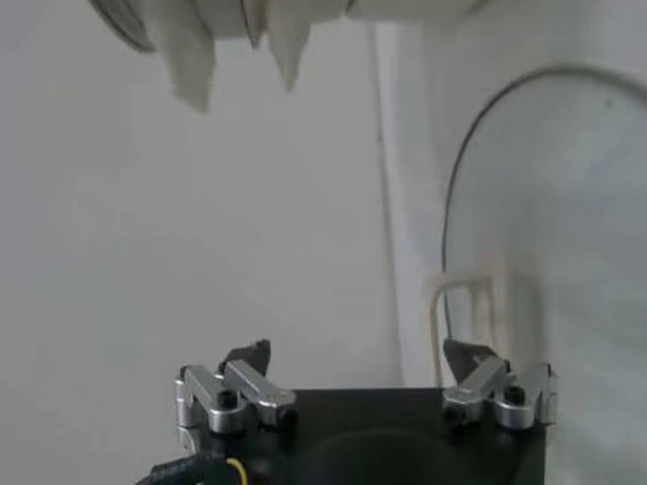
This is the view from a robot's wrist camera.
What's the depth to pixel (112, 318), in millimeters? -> Roughly 592 millimeters.
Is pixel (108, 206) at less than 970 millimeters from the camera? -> Yes.
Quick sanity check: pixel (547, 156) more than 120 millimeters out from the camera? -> Yes.
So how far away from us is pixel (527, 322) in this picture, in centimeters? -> Roughly 26.2 centimeters.
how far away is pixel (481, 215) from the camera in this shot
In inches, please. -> Roughly 12.2 inches.
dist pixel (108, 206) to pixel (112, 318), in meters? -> Roughly 0.152 meters.
